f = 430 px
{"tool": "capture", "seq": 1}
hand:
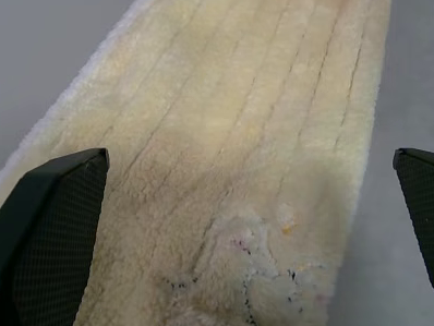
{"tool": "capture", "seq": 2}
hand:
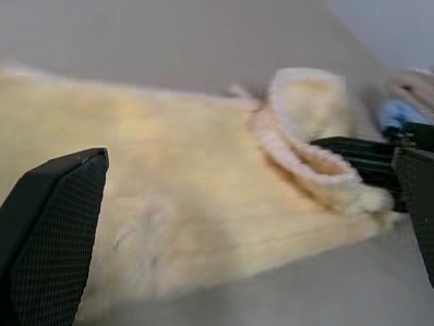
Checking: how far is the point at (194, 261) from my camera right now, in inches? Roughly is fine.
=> 7 inches
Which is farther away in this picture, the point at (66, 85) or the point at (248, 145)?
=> The point at (248, 145)
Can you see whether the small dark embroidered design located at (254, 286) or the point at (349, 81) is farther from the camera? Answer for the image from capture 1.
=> The point at (349, 81)
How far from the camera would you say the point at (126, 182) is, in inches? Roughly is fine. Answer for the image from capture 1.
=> 5 inches
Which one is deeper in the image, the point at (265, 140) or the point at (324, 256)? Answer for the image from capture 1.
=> The point at (265, 140)
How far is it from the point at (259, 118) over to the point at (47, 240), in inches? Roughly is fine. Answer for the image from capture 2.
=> 8 inches
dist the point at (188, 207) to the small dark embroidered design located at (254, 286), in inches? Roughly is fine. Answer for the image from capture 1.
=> 1 inch
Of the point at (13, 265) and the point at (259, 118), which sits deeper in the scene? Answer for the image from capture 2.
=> The point at (259, 118)
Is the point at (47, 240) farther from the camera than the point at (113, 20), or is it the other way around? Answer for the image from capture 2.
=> The point at (113, 20)
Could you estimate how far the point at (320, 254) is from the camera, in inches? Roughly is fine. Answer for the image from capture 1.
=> 5 inches
